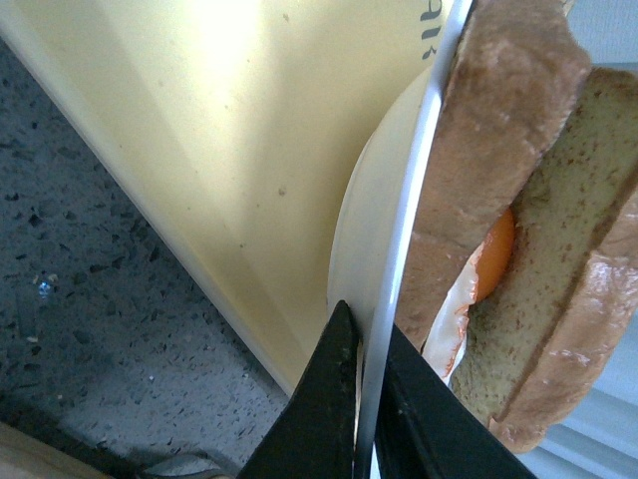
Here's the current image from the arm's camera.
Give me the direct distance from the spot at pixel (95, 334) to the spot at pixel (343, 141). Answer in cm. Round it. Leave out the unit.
9

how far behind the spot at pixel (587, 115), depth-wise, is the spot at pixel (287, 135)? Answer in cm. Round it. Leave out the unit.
3

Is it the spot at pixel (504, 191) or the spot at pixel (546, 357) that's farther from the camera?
spot at pixel (546, 357)

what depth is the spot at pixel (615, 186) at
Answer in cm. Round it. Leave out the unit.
9

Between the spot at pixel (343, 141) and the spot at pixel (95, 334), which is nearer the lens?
spot at pixel (95, 334)

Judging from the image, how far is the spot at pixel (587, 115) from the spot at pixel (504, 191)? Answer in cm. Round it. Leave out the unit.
3

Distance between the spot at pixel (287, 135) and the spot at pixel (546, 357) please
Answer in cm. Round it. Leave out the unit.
10

